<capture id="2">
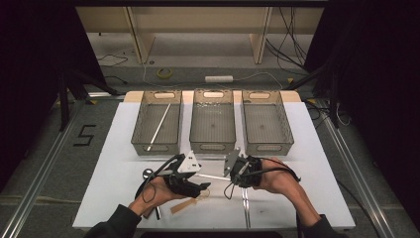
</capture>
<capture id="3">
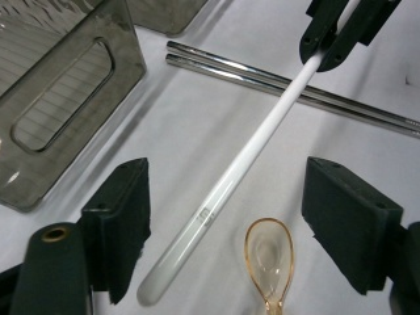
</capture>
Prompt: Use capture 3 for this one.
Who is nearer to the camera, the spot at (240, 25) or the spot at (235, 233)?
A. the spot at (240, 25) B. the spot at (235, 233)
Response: B

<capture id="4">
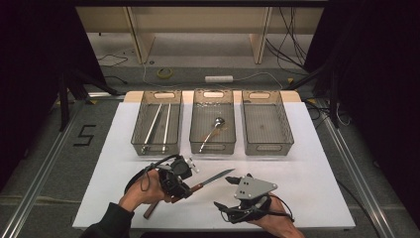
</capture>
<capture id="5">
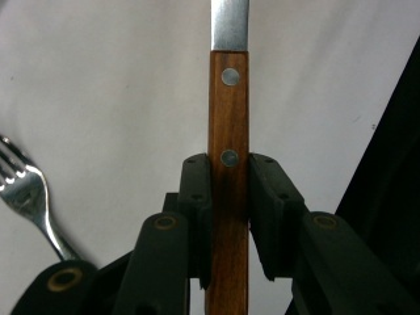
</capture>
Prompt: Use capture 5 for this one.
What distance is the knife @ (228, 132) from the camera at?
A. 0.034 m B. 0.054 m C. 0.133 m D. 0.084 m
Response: D

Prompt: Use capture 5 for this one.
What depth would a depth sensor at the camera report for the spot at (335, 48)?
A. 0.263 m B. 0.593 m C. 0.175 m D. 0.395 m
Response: C

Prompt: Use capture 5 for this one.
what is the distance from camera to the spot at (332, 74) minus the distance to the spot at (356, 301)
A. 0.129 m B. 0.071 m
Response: A

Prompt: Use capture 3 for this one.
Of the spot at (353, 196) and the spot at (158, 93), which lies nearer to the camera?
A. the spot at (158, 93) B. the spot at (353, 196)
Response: B

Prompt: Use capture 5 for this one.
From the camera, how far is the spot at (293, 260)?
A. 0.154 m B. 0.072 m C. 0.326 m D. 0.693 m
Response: B

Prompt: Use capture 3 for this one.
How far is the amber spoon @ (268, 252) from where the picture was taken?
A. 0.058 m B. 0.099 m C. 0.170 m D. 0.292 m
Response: C

